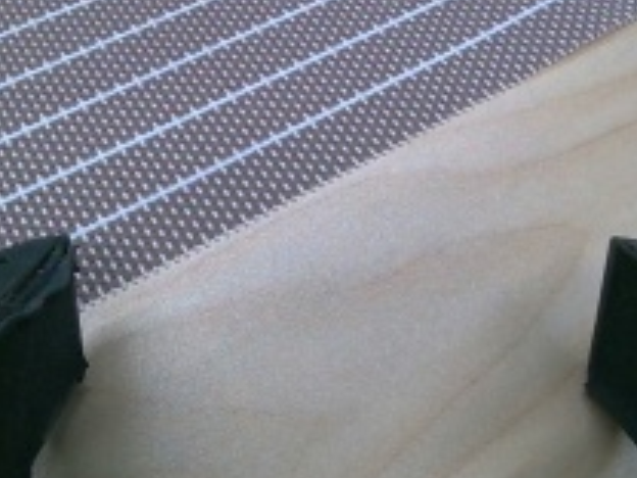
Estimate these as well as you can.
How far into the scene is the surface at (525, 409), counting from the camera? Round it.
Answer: 10 cm
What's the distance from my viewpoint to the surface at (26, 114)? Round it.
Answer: 12 cm
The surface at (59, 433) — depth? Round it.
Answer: 10 cm
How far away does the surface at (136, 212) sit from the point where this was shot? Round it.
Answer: 11 cm
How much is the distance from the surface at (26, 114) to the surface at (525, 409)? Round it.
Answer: 10 cm
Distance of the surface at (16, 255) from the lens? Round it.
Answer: 8 cm
